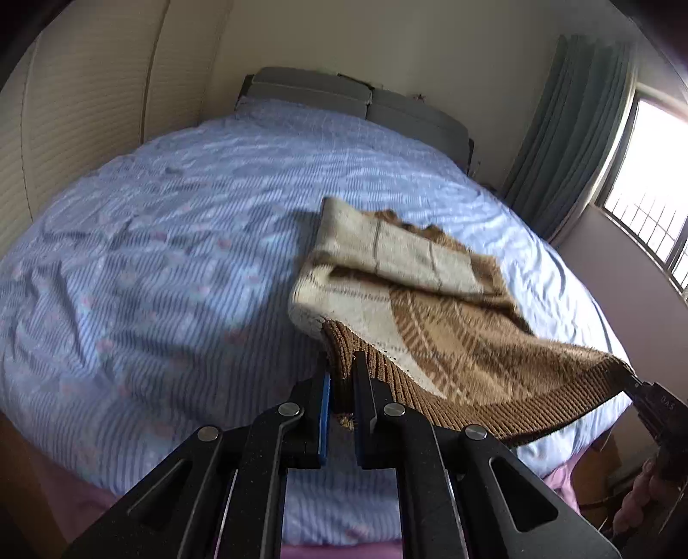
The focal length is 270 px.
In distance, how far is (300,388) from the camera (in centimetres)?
9.1

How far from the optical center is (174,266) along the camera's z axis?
0.859ft

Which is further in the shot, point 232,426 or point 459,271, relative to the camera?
point 459,271

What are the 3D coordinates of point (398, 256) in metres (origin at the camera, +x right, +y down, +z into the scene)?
(0.083, -0.049, 0.368)

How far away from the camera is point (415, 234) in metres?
0.44

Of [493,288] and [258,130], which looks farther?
[258,130]

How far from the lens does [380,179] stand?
0.68 meters

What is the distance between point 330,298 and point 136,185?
1.508 feet

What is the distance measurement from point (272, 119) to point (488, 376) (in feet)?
4.80

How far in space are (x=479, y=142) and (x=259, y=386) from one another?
2623 mm

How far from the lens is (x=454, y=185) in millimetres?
1077

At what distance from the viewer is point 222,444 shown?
0.206 feet

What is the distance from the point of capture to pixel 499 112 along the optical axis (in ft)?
5.51

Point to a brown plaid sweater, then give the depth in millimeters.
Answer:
[452,326], 312 millimeters

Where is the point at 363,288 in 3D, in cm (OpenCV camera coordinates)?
(2.7, -0.3, 31.9)

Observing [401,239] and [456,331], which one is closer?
[456,331]

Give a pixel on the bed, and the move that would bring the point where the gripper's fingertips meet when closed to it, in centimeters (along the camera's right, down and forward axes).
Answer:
(171,267), offset (-19.5, -6.2, 12.9)

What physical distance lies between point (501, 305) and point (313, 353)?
305 mm

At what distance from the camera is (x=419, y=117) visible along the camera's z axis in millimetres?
1641
